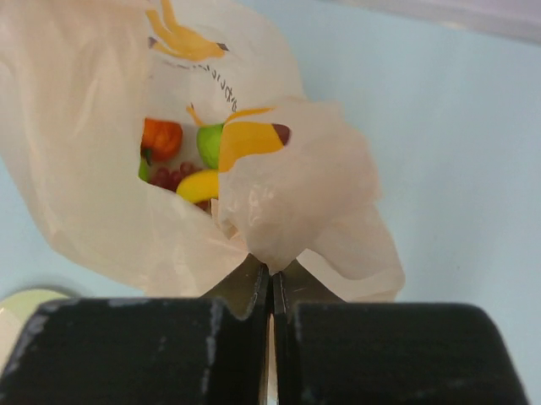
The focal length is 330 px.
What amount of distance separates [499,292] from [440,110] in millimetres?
231

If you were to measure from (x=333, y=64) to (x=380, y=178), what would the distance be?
0.553ft

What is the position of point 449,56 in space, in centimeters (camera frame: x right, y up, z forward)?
(23.0, 18.6, 43.5)

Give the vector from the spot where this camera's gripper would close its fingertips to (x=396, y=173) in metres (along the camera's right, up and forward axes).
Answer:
(0.155, 0.048, 0.270)

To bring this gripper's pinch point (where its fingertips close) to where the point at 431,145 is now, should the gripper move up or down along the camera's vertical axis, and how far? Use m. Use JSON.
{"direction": "up", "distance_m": 0.083}

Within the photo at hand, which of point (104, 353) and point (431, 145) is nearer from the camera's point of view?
point (104, 353)

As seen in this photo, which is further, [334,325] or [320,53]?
[320,53]

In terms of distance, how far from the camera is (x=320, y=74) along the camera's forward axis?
0.453 metres

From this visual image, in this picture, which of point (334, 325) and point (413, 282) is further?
point (413, 282)

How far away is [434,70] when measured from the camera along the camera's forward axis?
435 mm

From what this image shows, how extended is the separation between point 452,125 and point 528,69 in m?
0.119

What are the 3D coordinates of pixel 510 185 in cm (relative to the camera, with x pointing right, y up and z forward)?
(28.7, 1.5, 40.0)

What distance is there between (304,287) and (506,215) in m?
0.409

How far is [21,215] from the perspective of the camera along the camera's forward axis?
47.6 centimetres

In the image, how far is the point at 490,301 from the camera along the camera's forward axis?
38.3cm

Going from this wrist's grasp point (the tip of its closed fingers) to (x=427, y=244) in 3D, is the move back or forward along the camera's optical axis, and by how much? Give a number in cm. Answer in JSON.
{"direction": "forward", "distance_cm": 25.2}

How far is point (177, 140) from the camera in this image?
39.4 cm

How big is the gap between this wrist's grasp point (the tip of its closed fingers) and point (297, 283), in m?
0.059

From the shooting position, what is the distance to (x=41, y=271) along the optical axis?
46.0cm

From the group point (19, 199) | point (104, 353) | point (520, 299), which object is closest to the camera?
point (104, 353)

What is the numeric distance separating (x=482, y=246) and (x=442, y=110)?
17.6cm

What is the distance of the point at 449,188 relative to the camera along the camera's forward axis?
40.8 cm

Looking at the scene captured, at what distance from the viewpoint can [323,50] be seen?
458mm

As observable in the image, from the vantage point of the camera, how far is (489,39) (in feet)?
1.425

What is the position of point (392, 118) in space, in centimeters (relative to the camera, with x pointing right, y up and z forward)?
(15.4, 10.3, 43.1)

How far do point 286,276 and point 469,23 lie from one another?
1.594ft

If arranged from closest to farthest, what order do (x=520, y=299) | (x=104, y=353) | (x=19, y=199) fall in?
1. (x=104, y=353)
2. (x=520, y=299)
3. (x=19, y=199)
